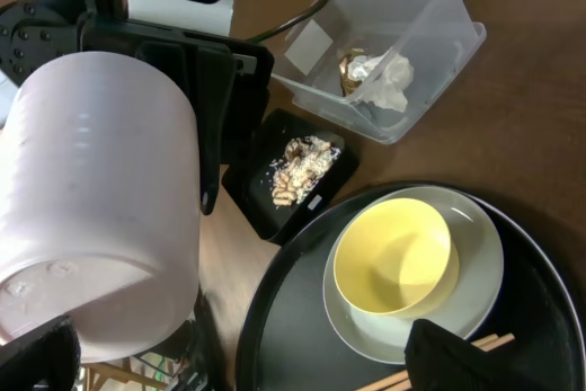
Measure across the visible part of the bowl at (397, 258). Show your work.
True span ≈ 11.7 cm
Opposite edges: (335, 257), (456, 257)
Span in pixels = 456 - 335 = 121 px
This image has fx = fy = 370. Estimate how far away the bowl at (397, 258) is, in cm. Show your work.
Distance = focal length * true span / span in pixels = 370 * 11.7 / 121 = 35.8 cm
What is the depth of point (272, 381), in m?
0.448
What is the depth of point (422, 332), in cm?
8.7
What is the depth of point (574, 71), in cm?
36.0
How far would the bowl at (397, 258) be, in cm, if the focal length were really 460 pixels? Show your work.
Distance = focal length * true span / span in pixels = 460 * 11.7 / 121 = 44.5 cm
